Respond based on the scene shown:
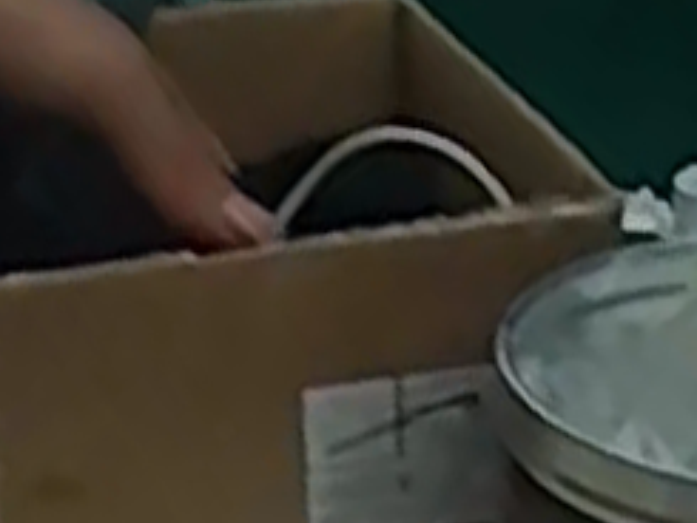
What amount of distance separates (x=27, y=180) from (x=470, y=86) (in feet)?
0.647

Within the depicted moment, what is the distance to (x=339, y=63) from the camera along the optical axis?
0.693 m

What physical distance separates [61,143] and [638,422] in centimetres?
17.5

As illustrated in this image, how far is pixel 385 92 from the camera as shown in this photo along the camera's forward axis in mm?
707

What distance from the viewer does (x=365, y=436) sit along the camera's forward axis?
0.541 meters

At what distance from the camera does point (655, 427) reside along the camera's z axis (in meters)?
0.538

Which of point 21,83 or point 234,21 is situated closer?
point 21,83

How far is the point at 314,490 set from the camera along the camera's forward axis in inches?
21.46

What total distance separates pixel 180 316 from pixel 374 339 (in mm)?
53

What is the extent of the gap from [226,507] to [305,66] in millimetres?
194

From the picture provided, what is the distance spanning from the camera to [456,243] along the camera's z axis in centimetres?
51.9

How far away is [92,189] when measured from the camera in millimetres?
587

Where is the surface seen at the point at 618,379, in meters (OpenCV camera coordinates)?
(0.068, 0.030, 0.530)

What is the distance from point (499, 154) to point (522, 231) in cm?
20.5

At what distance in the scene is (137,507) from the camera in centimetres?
53.5

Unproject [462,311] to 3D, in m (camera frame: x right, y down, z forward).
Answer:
(0.029, 0.013, 0.533)

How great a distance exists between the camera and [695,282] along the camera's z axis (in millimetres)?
514

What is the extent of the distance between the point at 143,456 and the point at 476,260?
9.8cm

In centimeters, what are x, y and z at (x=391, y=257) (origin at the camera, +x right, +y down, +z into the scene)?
(1.0, -0.1, 51.7)
